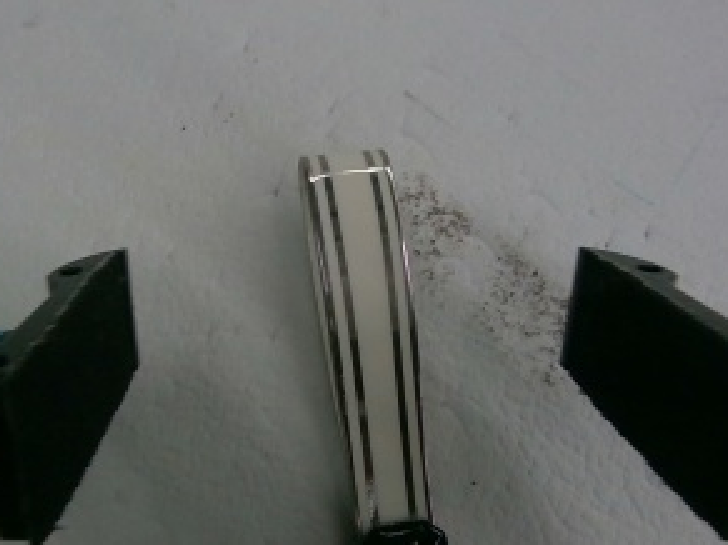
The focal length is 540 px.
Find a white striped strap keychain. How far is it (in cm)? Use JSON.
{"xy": [356, 248], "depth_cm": 10.4}
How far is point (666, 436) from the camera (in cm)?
7.4
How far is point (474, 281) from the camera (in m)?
0.120
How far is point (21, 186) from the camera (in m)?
0.123
